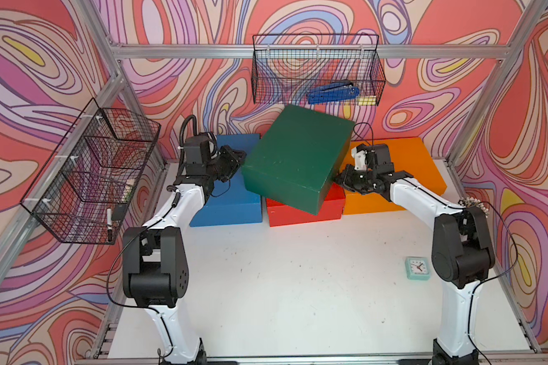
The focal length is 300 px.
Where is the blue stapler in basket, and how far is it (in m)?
(335, 91), 0.831 m
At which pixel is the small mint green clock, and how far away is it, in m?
(417, 270), 0.911 m
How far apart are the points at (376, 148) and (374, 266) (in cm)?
37.9
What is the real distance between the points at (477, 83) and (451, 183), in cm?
36.2
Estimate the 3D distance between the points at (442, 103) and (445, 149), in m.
0.24
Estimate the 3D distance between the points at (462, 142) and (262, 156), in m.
0.80
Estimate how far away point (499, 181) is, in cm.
98.7
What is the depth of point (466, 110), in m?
1.10
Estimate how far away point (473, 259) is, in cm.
55.6
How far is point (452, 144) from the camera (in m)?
1.22
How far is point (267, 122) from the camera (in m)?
1.11
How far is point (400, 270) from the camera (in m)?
0.94
